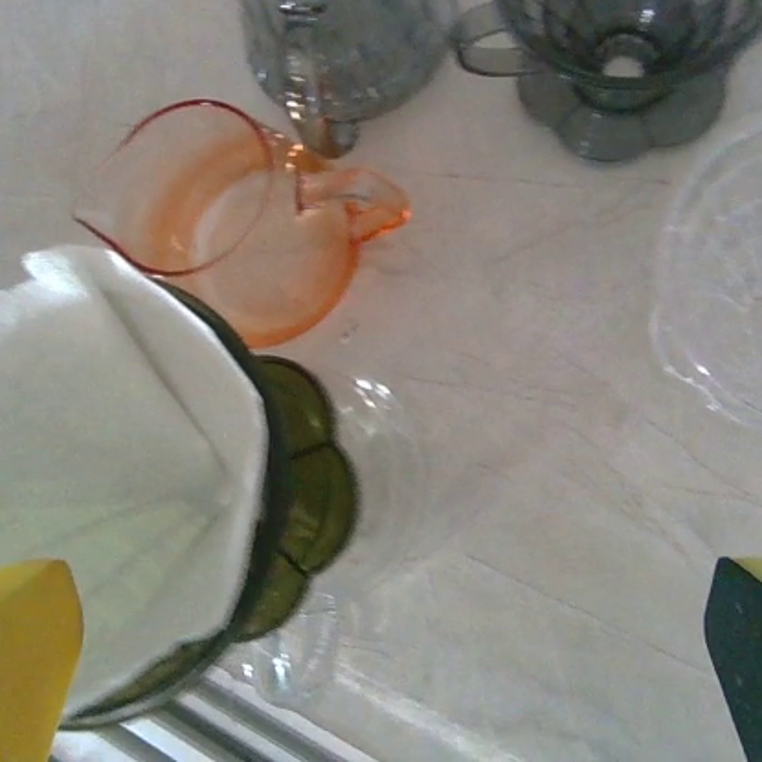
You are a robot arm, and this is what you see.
> Where, left or right, would the filter near 79,450 be in a left-right mirrored copy of the picture?
right
> Sweeping across the image from its right edge, which of the filter near 79,450 or the half-hidden green dripper near 303,502 would the gripper draw level with first?
the half-hidden green dripper
